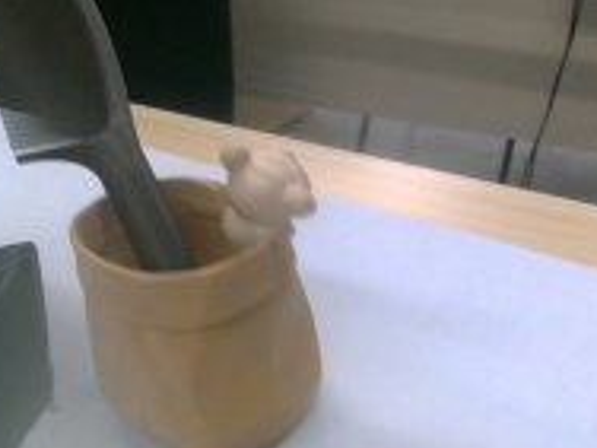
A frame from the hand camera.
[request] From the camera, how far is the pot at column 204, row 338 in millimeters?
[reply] 216 millimetres
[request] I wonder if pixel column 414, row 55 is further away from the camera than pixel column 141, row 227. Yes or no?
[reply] Yes
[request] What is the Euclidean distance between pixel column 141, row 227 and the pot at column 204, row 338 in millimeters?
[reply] 52 millimetres
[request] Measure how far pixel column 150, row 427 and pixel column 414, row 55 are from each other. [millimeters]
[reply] 1391 millimetres
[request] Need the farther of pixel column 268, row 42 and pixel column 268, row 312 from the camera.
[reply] Pixel column 268, row 42
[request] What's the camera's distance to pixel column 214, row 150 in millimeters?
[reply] 529 millimetres
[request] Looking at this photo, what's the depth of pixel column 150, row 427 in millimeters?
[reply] 239 millimetres
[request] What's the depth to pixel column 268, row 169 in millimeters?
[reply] 219 millimetres
